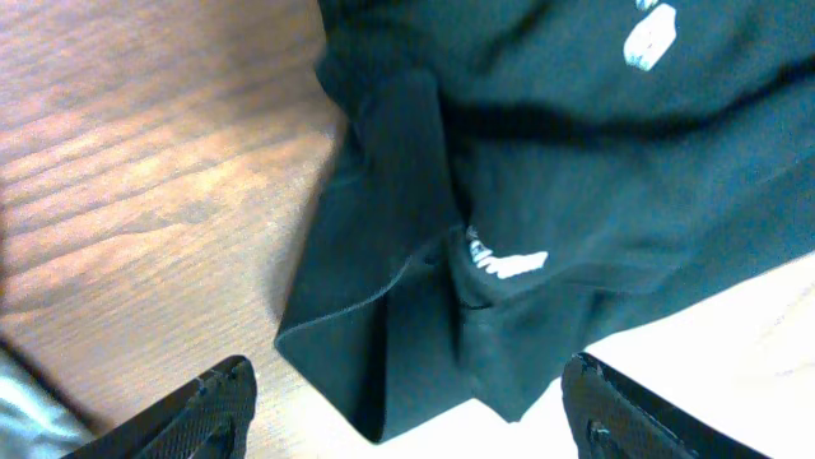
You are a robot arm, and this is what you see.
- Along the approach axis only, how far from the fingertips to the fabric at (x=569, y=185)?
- About 10.5 centimetres along the axis.
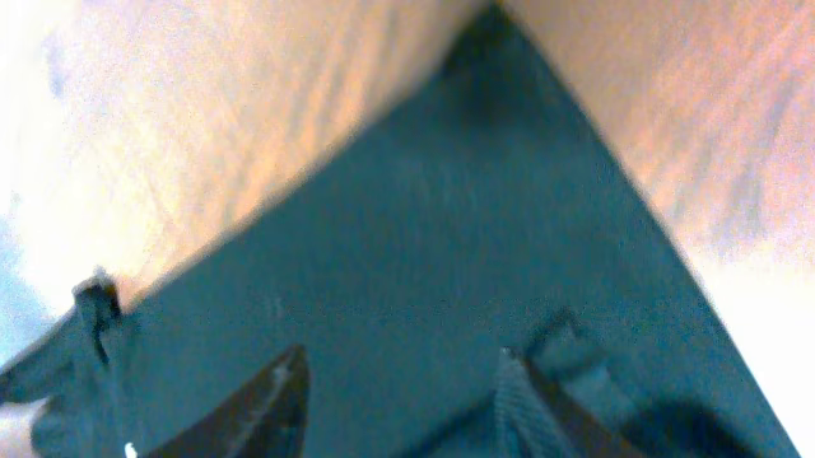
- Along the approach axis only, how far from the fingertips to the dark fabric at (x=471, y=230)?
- About 12.7 centimetres along the axis.
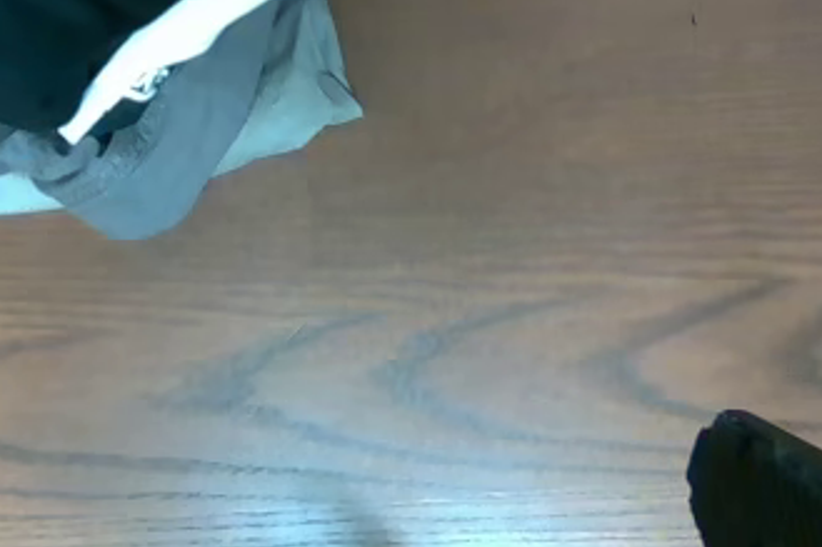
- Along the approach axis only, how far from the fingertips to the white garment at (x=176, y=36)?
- About 26.8 centimetres along the axis.
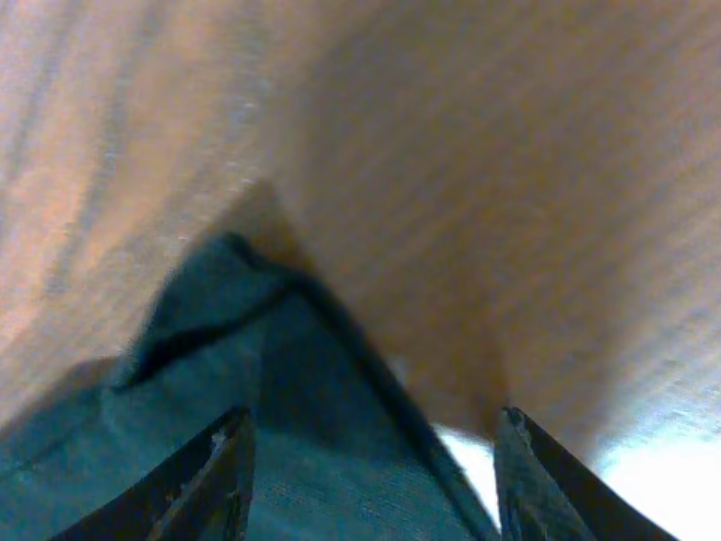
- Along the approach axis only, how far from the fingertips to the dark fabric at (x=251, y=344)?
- About 1.6 centimetres along the axis.
